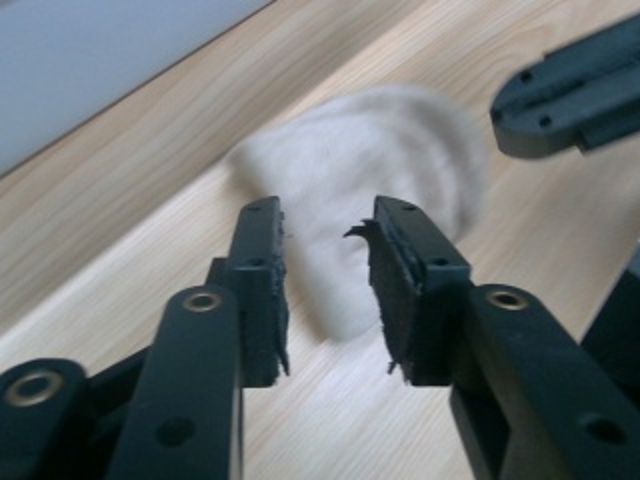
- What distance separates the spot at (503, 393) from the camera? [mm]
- I'd say 65 mm.
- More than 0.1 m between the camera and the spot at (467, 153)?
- yes
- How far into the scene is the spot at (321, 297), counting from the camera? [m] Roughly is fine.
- Approximately 0.18 m.
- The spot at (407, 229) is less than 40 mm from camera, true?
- no
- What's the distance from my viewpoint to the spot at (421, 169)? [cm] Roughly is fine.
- Around 21 cm.
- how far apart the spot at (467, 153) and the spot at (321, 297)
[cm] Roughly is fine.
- ~11 cm
